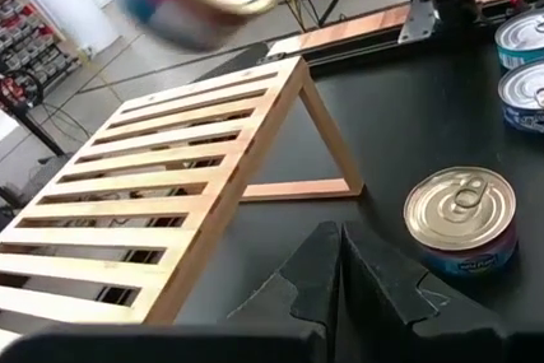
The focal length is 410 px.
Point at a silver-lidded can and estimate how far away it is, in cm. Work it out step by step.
Pixel: (460, 204)
Edges: (458, 167), (461, 275)
Size in the image = sqrt((461 - 458)^2 + (275 - 167)^2) = 108 px
Physical size: about 9.2 cm
Depth = focal length * physical size / size in the image = 410 * 9.2 / 108 = 34.9 cm
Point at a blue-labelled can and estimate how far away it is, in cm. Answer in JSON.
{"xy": [536, 35], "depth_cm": 46.5}
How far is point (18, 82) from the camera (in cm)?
333.6
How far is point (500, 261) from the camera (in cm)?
31.7
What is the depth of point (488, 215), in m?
0.313
